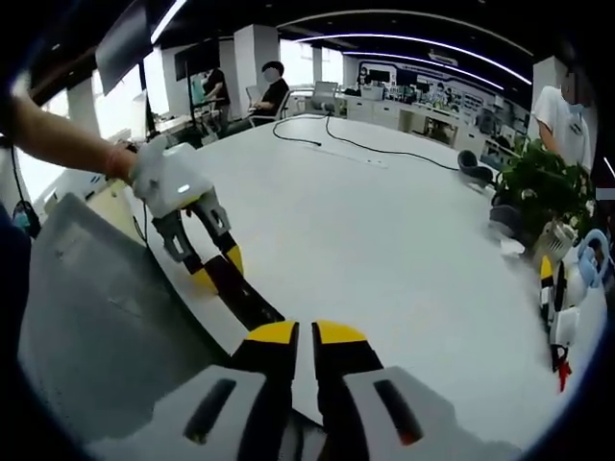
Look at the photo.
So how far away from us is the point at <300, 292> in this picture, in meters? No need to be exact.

0.26 m

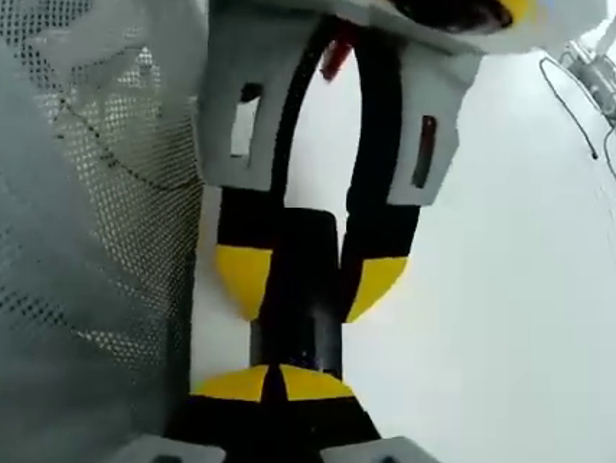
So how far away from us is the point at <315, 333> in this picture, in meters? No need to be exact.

0.13 m

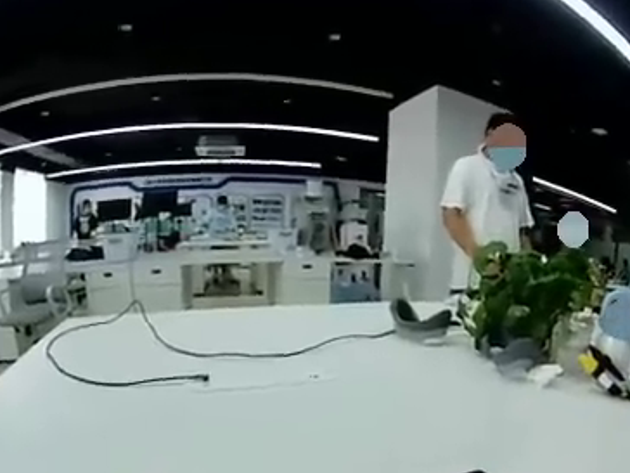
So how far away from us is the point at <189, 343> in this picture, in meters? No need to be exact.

0.80 m

